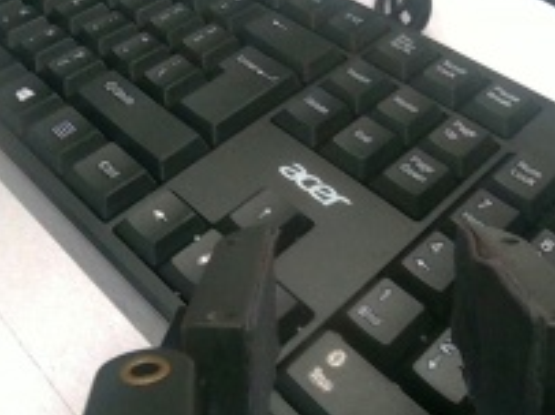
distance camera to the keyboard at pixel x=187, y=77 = 19.1 cm
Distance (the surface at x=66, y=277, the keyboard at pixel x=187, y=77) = 7.1 cm
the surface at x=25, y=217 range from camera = 18.5 cm
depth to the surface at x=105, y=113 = 18.4 cm
